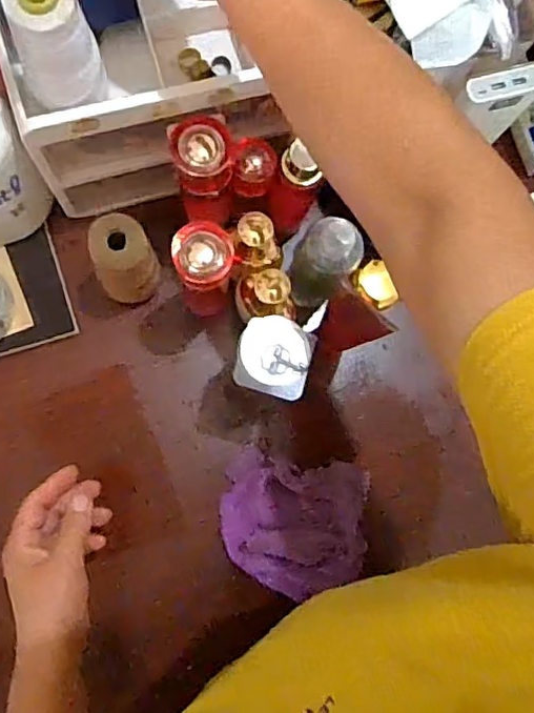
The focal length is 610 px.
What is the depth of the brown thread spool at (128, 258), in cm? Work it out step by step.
Opposite edges: (122, 213), (123, 304)
Actual size ≈ 8.5 cm
Size in the image = √((123 − 122)² + (304 − 213)²) = 91 px
Depth = focal length × actual size ÷ size in the image = 610 × 8.5 ÷ 91 = 57.0 cm
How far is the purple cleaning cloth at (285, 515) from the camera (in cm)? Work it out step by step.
Opposite edges: (293, 463), (294, 602)
Actual size ≈ 13.8 cm
Size in the image = √((294 − 293)² + (602 − 463)²) = 139 px
Depth = focal length × actual size ÷ size in the image = 610 × 13.8 ÷ 139 = 60.6 cm
